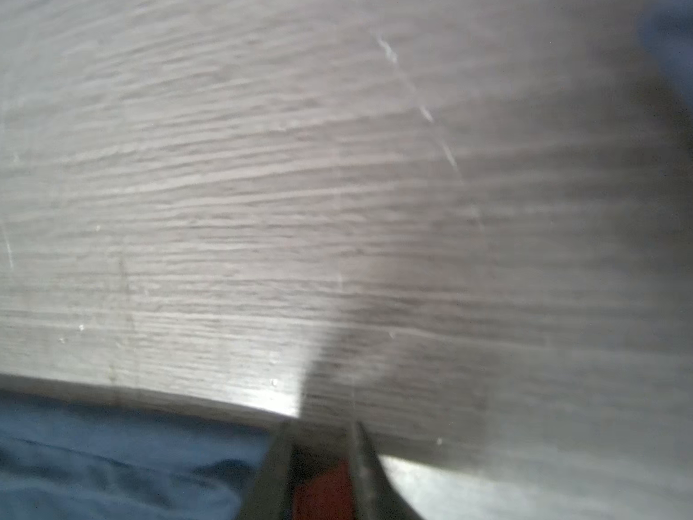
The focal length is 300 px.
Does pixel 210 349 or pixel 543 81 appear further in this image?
pixel 210 349

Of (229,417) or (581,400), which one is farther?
(229,417)

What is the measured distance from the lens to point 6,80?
108 millimetres

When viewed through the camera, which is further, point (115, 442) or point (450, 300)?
point (115, 442)

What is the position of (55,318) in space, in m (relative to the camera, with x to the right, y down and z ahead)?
(-0.127, 0.024, 0.124)

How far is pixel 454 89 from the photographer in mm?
75

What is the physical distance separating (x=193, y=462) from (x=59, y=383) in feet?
0.265

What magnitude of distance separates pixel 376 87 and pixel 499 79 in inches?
1.13

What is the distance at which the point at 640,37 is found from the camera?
0.215 ft

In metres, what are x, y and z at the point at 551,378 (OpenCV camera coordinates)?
(0.052, 0.028, 0.081)

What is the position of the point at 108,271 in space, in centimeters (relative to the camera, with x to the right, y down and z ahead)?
(-9.2, 0.4, 11.1)

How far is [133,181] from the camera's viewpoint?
0.102 meters

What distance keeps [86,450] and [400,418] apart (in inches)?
5.09

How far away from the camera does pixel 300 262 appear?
3.62 inches

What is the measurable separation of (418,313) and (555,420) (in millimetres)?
43

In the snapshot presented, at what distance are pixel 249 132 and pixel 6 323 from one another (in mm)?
152

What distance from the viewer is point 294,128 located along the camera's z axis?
0.280 ft

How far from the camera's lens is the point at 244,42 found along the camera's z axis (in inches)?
3.32

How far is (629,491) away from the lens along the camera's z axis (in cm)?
8.1

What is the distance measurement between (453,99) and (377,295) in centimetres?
5.1

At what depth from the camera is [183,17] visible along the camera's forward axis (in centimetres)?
8.7
